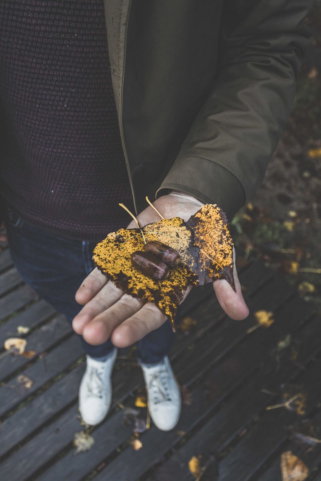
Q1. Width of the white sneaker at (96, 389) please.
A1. About 9 cm.

